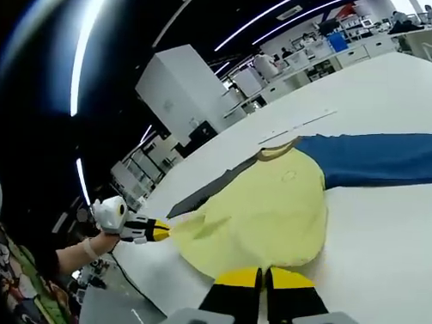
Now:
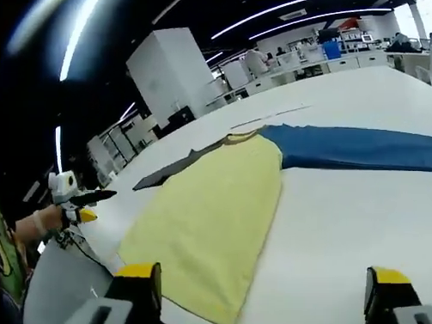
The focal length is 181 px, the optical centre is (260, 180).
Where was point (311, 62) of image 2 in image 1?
[319, 58]
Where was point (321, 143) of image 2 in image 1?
[360, 155]
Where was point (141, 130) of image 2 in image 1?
[163, 150]
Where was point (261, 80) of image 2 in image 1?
[274, 84]
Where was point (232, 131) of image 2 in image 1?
[263, 145]
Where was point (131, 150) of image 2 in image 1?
[156, 170]
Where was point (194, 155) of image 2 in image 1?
[229, 175]
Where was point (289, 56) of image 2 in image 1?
[297, 55]
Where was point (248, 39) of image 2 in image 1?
[251, 45]
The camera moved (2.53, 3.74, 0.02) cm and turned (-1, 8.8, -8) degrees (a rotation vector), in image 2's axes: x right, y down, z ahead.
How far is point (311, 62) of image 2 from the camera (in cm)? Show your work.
Match in image 1: (319, 58)
Lens distortion: too large to triangulate
Depth by eye ≈ 190.8 cm
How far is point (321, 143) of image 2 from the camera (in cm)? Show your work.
Match in image 1: (360, 155)
Lens distortion: too large to triangulate
Depth by eye ≈ 29.5 cm
